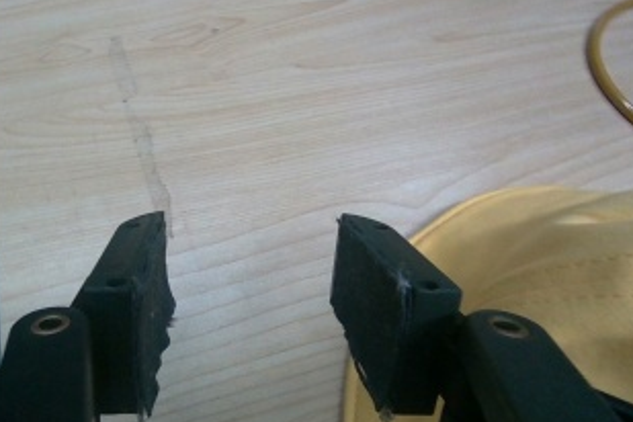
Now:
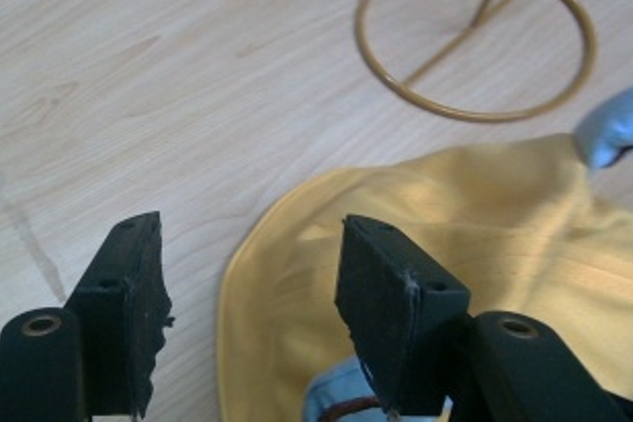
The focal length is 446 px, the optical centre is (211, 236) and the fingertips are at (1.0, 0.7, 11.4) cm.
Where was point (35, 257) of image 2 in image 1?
[149, 179]
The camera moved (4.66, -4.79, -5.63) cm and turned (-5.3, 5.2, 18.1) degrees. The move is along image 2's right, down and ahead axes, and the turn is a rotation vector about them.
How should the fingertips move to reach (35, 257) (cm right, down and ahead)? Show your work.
Same point in image 1: (149, 179)
Lens distortion: small
With the camera's turn undone = (149, 179) rotated by (5.3, -5.2, -18.1) degrees = (85, 165)
Shift in y = 165 - 257 = -92 px
Pixels from centre = 165 - 236 = -71 px
Depth = (focal length * move down - pixels from centre * move ahead) / shift = (446 * (-4.79) - (-71) * (-5.63)) / (-92) = (-2136.34 - 399.73) / (-92) = -2536.07 / (-92) = 27.6 cm
Right of the camera = (x - centre x) * depth / focal length = (35 - 211) * 27.6 / 446 = -10.9 cm
Down from the camera = (y - centre y) * depth / focal length = (257 - 236) * 27.6 / 446 = 1.3 cm
Offset = (right, down, depth) - fingertips = (-10.9, 1.3, 27.6) - (1.0, 0.7, 11.4) = (-11.9, 0.6, 16.2) cm
Between the fingers? no
